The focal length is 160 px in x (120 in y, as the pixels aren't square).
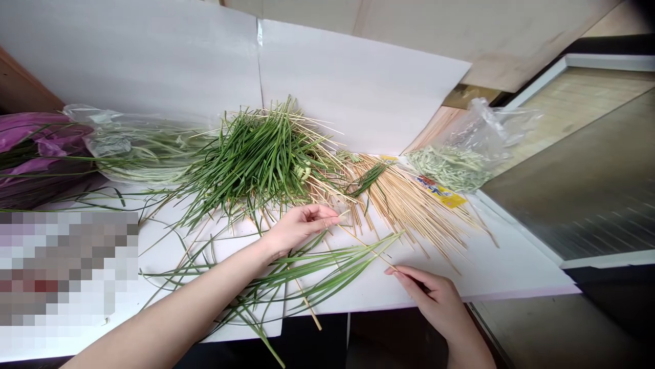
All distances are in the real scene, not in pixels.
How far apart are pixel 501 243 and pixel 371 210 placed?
31.4 cm

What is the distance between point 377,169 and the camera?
52.0 centimetres

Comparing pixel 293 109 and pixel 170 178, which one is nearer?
pixel 170 178

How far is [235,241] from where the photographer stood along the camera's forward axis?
0.958 ft

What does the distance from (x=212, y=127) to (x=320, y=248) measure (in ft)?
1.615

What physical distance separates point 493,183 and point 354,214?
49.0cm

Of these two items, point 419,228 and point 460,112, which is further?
point 460,112

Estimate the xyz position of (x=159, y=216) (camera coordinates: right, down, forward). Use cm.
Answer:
(-30.9, 7.5, 31.1)

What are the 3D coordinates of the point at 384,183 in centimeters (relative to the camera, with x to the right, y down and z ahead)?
(18.7, -1.4, 48.3)

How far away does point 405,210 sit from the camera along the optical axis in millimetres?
410

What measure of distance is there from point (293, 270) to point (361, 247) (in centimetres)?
11.8

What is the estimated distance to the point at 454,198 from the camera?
1.589 ft

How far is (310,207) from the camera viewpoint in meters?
0.267

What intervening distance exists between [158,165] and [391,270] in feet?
1.785

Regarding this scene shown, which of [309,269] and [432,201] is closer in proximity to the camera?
[309,269]

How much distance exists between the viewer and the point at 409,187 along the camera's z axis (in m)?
0.482

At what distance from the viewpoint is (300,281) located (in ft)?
0.860

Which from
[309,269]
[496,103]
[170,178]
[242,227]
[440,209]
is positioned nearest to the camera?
[309,269]

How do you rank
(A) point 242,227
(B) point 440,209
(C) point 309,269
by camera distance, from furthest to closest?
(B) point 440,209, (A) point 242,227, (C) point 309,269

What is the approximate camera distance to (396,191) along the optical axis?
18.25 inches

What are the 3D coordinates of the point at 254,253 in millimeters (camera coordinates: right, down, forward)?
(-83, 110, 203)

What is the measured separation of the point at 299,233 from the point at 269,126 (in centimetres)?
33.5

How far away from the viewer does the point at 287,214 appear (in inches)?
9.71
